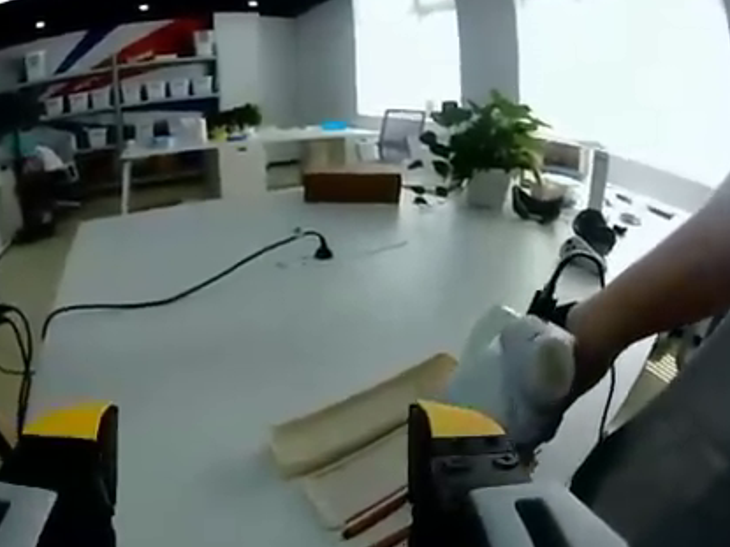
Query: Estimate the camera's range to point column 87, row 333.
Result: 0.446 m.
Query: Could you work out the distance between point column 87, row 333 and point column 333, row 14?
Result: 5.311 m.
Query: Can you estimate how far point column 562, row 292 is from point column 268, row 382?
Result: 0.551 m.
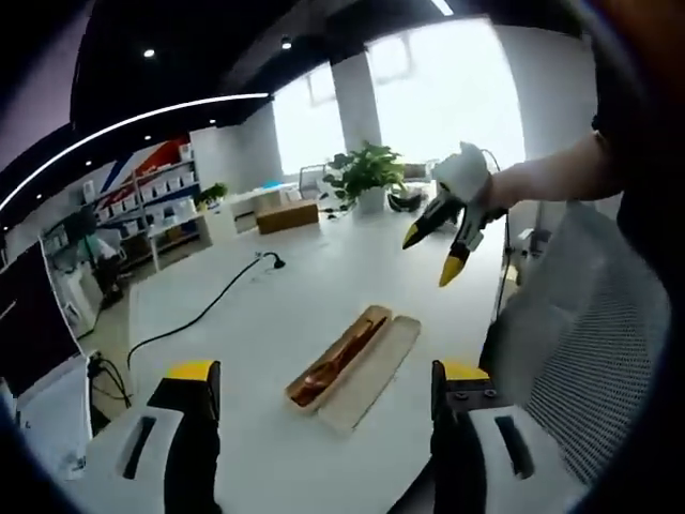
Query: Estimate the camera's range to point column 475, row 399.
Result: 0.062 m.
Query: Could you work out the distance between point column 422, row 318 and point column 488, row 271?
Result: 0.263 m.
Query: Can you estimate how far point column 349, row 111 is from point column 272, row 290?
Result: 2.971 m.
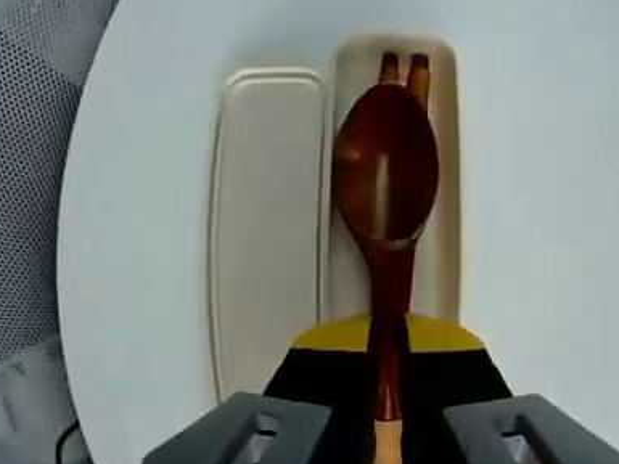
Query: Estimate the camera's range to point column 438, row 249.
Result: 0.134 m.
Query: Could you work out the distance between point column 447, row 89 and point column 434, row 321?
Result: 0.104 m.
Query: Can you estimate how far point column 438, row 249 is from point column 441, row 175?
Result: 0.032 m.
